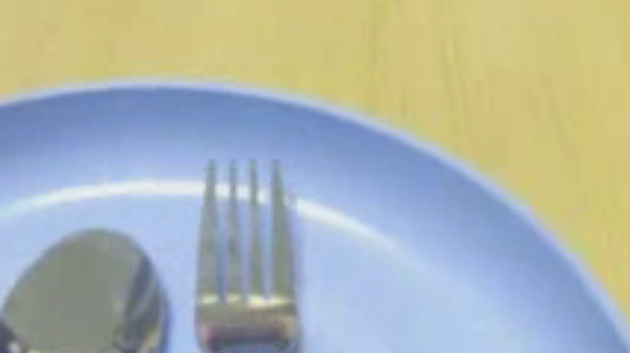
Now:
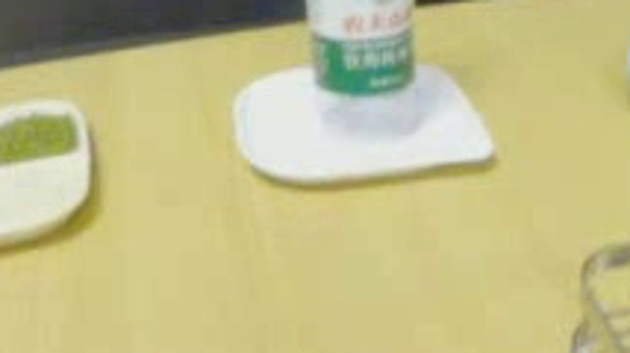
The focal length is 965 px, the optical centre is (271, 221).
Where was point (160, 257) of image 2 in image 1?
out of view
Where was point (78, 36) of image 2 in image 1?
out of view
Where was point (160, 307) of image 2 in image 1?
out of view
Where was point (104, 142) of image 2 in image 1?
out of view
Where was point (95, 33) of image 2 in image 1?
out of view
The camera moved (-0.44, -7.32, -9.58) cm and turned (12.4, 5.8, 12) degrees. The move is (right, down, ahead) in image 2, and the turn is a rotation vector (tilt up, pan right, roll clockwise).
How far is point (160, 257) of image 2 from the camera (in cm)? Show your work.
Same point in image 1: out of view, so can't triangulate
Estimated depth ≈ 48.8 cm
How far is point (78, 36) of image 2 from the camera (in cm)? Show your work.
Same point in image 1: out of view, so can't triangulate
Estimated depth ≈ 76.0 cm
